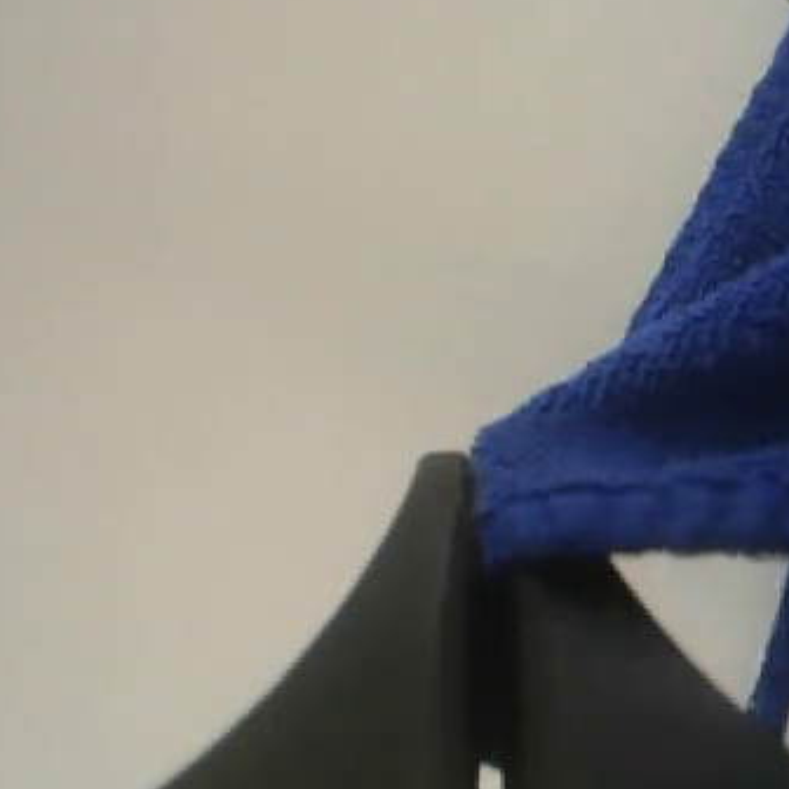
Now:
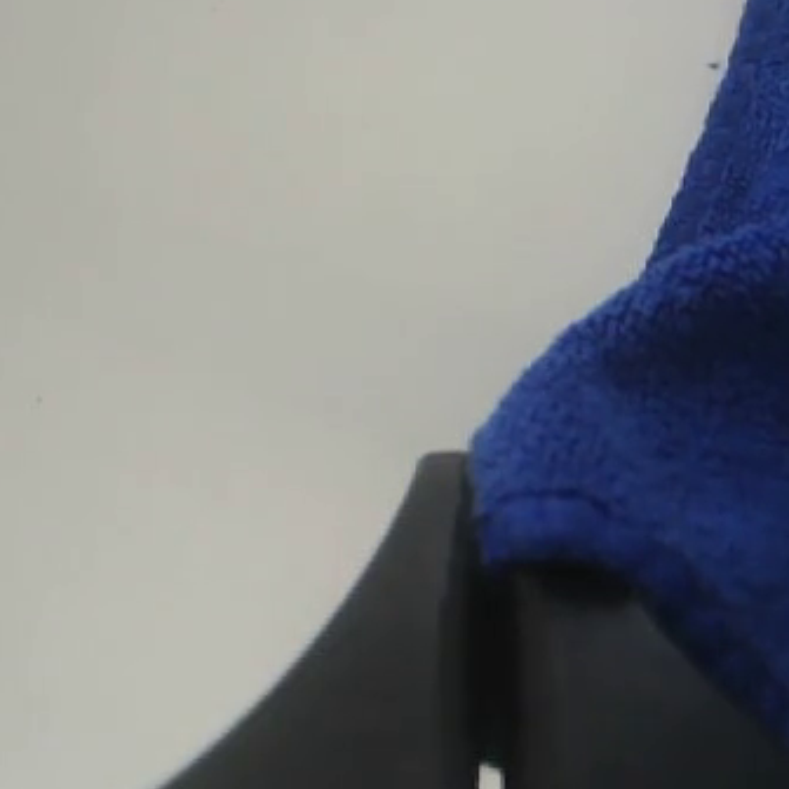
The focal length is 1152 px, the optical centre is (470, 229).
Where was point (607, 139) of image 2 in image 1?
[671, 187]
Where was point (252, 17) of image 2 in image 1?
[334, 71]
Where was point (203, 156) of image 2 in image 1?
[290, 200]
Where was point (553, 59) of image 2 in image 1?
[619, 112]
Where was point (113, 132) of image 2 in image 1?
[205, 178]
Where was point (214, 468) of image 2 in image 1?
[306, 492]
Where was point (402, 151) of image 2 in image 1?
[478, 197]
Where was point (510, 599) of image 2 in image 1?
on the gripper
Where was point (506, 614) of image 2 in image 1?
on the gripper
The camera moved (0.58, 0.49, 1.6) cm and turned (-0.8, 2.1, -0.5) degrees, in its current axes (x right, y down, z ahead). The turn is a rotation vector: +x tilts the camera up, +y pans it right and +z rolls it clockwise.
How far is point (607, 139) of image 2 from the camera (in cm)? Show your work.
In image 1: (671, 187)
Lens distortion: small
Without the rotation = (671, 187) rotated by (0.8, -2.1, 0.5) degrees = (628, 173)
Parallax in y = 173 − 139 = 34 px
Pixels from centre = 173 − 229 = -56 px
Depth = (focal length × move down − pixels from centre × move ahead) ÷ parallax = (1152 × 0.49 − (-56) × 1.6) ÷ 34 = (564.48 − (-89.6)) ÷ 34 = 654.08 ÷ 34 = 19.2 cm
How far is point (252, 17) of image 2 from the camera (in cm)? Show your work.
In image 1: (334, 71)
Lens distortion: small
Without the rotation = (334, 71) rotated by (0.8, -2.1, 0.5) degrees = (292, 52)
Parallax in x = 292 − 252 = 40 px
Pixels from centre = 292 − 470 = -178 px
Depth = (focal length × move right − pixels from centre × move ahead) ÷ parallax = (1152 × 0.58 − (-178) × 1.6) ÷ 40 = (668.16 − (-284.8)) ÷ 40 = 952.96 ÷ 40 = 23.8 cm
